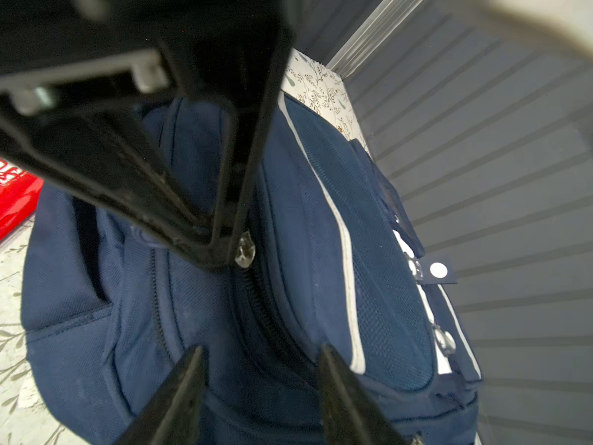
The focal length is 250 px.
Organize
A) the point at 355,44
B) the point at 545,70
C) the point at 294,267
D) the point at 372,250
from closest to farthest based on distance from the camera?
the point at 294,267 → the point at 372,250 → the point at 545,70 → the point at 355,44

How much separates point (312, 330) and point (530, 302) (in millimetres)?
499

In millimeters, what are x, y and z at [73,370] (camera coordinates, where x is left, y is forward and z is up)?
(115, 116, -71)

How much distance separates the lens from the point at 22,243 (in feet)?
0.504

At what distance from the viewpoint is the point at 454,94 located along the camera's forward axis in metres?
0.523

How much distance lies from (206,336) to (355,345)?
6.6 centimetres

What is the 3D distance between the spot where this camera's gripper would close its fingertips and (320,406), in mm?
31

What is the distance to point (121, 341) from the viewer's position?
0.112 m

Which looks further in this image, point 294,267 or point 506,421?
point 506,421

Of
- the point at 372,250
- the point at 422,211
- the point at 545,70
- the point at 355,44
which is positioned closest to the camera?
the point at 372,250

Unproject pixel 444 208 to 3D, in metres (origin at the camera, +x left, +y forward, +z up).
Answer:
(-0.287, 0.531, 0.026)

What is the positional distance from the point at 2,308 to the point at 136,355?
0.116 meters

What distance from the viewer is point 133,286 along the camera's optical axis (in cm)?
11.4

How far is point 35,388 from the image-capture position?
0.137 metres

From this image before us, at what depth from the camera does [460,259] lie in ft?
1.680

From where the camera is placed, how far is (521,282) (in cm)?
45.1

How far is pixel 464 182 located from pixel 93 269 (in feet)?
1.887

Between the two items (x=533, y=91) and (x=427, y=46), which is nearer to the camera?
(x=533, y=91)

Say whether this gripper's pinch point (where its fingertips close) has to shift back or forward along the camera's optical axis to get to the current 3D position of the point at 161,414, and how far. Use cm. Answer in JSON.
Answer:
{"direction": "back", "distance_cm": 3.5}

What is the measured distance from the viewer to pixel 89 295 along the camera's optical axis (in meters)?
0.118

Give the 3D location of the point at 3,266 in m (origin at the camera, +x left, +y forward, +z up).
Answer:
(0.196, 0.143, -0.028)

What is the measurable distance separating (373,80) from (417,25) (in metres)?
0.125

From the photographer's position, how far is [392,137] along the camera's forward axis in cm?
61.7

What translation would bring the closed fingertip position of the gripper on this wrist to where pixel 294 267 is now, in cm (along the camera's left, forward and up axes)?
(-1.0, 1.4, 3.1)

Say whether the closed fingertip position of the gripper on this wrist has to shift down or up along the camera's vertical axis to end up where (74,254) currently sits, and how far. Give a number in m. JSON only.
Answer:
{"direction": "up", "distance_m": 0.033}

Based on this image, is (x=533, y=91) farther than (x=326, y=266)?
Yes

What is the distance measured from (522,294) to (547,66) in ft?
1.093
